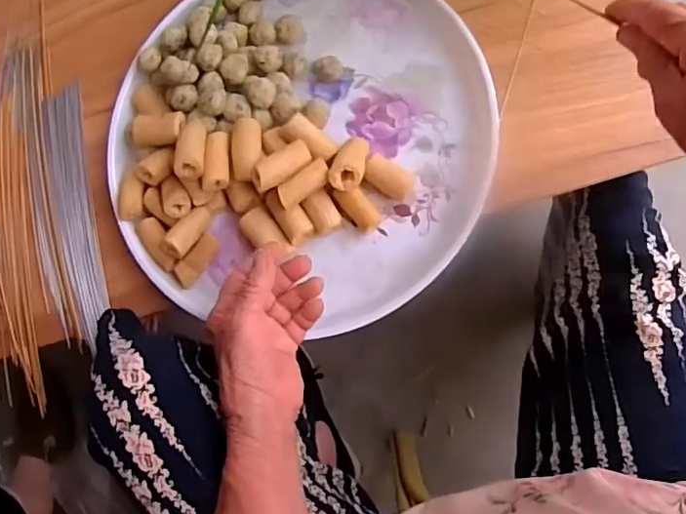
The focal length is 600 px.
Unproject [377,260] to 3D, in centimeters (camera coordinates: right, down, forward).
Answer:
(3.0, 0.3, 51.0)

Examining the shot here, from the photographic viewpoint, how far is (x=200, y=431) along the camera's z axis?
0.401 metres

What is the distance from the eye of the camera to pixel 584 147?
1.683ft

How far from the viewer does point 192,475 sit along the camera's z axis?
386 millimetres

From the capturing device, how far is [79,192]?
55.6cm

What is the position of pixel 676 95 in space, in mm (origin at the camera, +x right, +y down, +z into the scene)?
(159, -78, 250)

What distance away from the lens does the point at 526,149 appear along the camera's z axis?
523 millimetres

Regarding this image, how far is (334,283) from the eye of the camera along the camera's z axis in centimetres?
51.7

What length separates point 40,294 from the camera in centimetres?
55.6

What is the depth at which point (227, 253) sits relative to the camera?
0.525 meters

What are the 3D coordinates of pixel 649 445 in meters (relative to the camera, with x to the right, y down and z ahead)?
(0.235, 0.155, 0.416)

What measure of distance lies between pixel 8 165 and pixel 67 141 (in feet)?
0.274

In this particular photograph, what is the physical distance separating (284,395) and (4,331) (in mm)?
345

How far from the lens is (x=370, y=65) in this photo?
534 mm

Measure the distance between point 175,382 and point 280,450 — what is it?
0.283 feet
